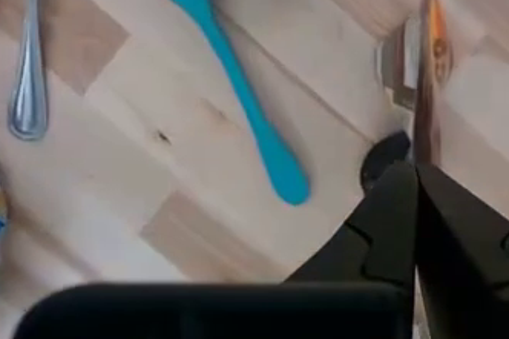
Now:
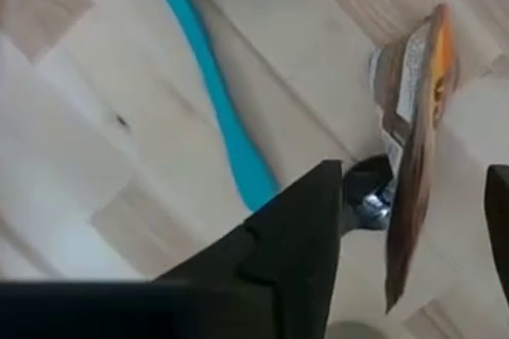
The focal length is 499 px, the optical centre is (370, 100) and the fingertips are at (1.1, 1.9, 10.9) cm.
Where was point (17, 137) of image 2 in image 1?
[69, 163]
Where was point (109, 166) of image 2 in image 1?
[153, 179]
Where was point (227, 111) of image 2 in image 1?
[256, 113]
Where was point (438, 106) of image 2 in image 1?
[438, 69]
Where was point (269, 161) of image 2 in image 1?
[297, 156]
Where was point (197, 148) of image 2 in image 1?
[231, 151]
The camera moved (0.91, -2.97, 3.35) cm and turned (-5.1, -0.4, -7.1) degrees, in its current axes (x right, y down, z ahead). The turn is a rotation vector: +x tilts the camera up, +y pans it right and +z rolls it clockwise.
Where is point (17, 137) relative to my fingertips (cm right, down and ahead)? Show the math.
Same point in image 1: (69, 163)
Lens distortion: small
Without the rotation = (69, 163) rotated by (5.1, 0.4, 7.1) degrees = (72, 81)
Disparity in y = 81 - 137 = -56 px
Pixels from centre = 81 - 100 = -19 px
Depth = (focal length * move down - pixels from centre * move ahead) / disparity = (499 * (-2.97) - (-19) * 3.35) / (-56) = (-1482.03 - (-63.65)) / (-56) = -1418.38 / (-56) = 25.3 cm
Right of the camera ≈ -18.1 cm
Down from the camera ≈ 1.9 cm
Offset = (right, down, depth) - fingertips = (-18.1, 1.9, 25.3) - (1.1, 1.9, 10.9) = (-19.2, 0.0, 14.4) cm
Would the fingertips close on that exact spot? no
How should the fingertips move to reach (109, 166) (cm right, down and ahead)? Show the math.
Same point in image 1: (153, 179)
Lens distortion: small
Without the rotation = (153, 179) rotated by (5.1, 0.4, 7.1) degrees = (153, 107)
Disparity in y = 107 - 166 = -59 px
Pixels from centre = 107 - 100 = 7 px
Depth = (focal length * move down - pixels from centre * move ahead) / disparity = (499 * (-2.97) - 7 * 3.35) / (-59) = (-1482.03 - 23.45) / (-59) = -1505.48 / (-59) = 25.5 cm
Right of the camera = (x - centre x) * depth / focal length = (109 - 370) * 25.5 / 499 = -13.3 cm
Down from the camera = (y - centre y) * depth / focal length = (166 - 100) * 25.5 / 499 = 3.4 cm
Offset = (right, down, depth) - fingertips = (-13.3, 3.4, 25.5) - (1.1, 1.9, 10.9) = (-14.4, 1.5, 14.6) cm
Would the fingertips close on that exact spot? no
